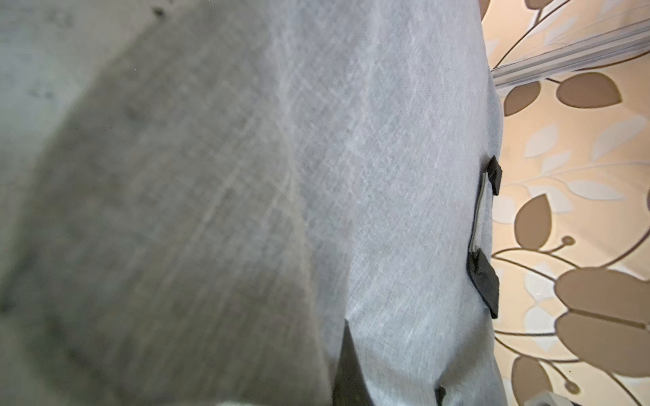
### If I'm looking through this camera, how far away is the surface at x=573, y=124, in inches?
The surface at x=573, y=124 sits about 18.0in away.

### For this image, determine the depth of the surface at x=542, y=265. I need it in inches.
Somewhere near 17.2in.

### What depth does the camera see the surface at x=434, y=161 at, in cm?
15.9cm, roughly.

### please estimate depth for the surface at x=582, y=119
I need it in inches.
Approximately 17.7in.

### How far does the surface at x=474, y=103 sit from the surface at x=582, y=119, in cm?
I'd say 43.9cm.

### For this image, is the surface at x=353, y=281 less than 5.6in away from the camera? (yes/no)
Yes

